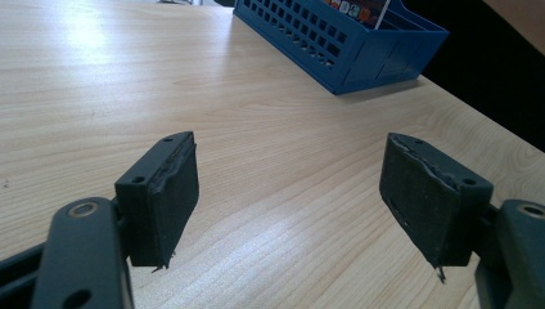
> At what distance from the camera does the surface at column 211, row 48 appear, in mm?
365
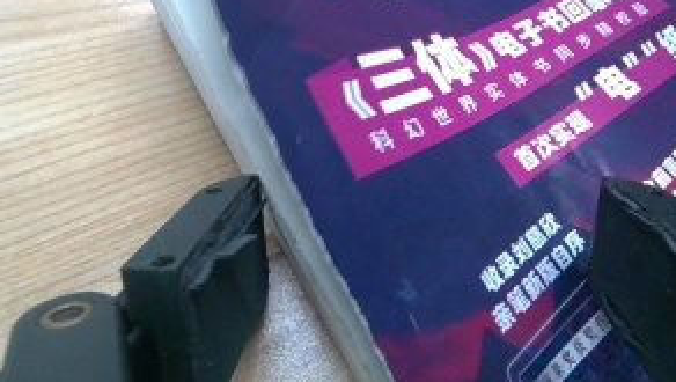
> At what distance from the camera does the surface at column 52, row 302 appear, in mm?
73
